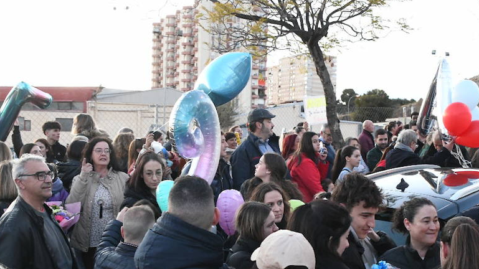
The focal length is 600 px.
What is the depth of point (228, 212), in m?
4.922
